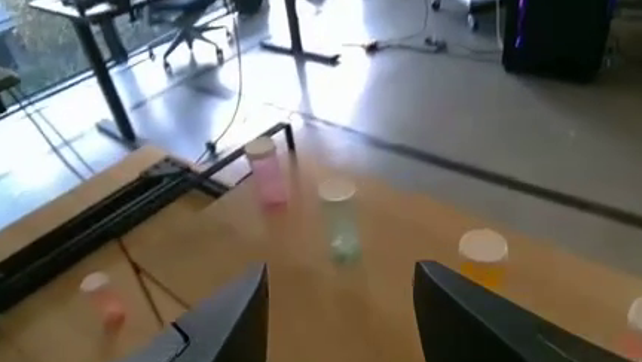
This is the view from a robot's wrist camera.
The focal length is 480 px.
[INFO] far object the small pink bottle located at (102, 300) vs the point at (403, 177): the point at (403, 177)
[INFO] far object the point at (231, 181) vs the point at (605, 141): the point at (605, 141)
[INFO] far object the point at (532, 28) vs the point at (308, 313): the point at (532, 28)
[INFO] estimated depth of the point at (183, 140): 2.62 metres
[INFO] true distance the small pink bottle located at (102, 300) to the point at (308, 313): 0.30 metres
